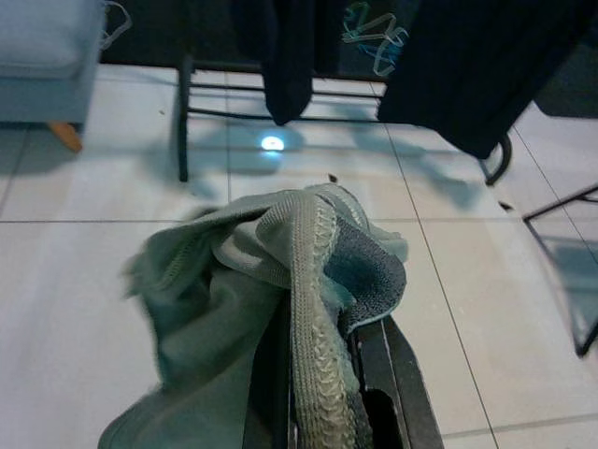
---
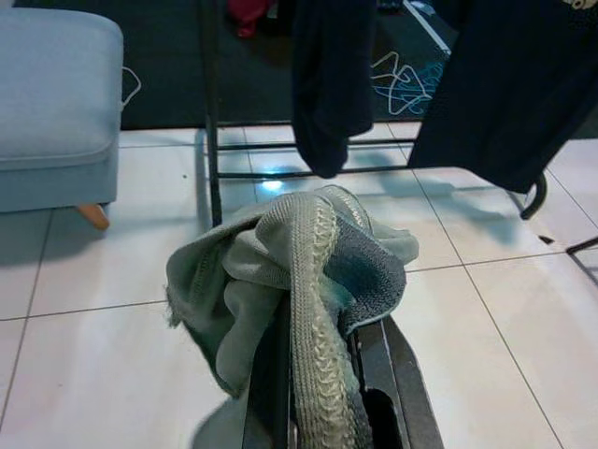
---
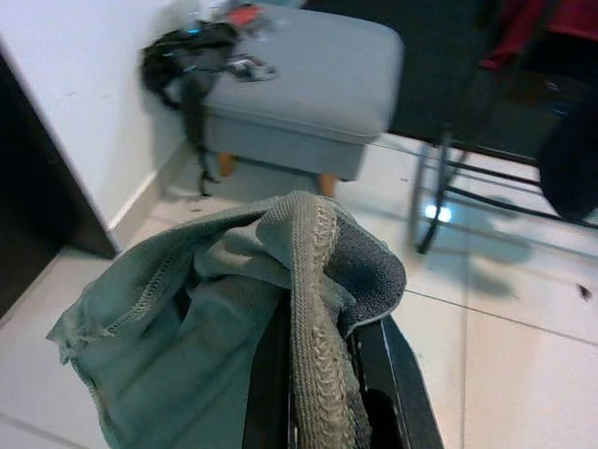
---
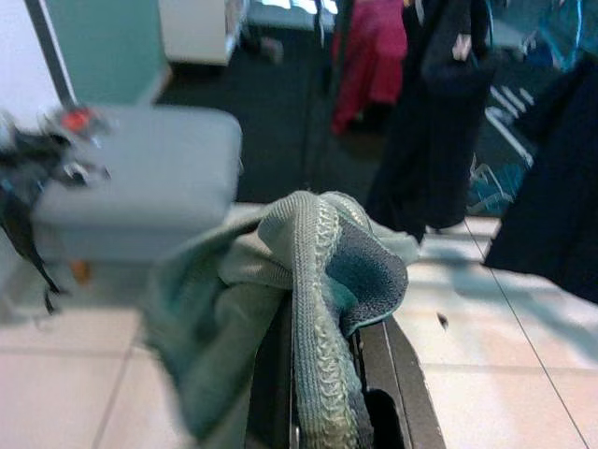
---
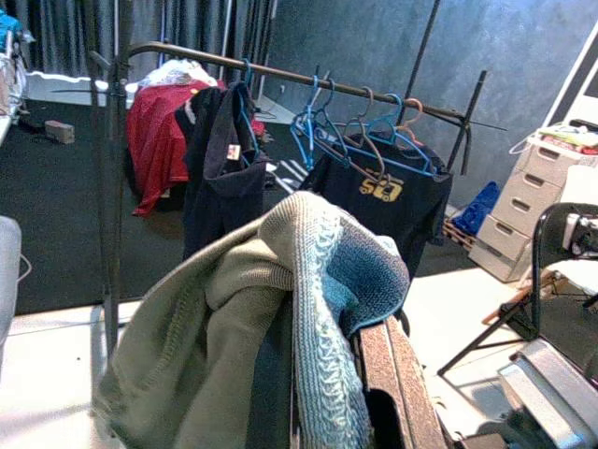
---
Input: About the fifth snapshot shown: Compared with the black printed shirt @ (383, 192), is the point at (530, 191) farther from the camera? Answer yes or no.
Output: Yes
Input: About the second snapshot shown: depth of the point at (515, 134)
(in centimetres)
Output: 90.3
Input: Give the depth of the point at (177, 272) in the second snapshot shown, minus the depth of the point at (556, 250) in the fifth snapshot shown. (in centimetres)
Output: -93.4
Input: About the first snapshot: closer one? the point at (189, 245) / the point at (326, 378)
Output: point at (326, 378)
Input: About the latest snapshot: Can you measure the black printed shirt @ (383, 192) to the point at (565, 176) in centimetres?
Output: 101.9
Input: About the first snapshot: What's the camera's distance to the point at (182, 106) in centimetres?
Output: 93.9
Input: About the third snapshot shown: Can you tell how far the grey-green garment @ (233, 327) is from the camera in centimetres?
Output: 11.1
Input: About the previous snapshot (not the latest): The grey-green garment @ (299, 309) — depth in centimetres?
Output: 7.2
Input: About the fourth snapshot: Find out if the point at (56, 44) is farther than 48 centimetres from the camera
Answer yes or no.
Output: Yes
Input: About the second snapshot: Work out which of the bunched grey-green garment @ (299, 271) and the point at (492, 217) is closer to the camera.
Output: bunched grey-green garment @ (299, 271)
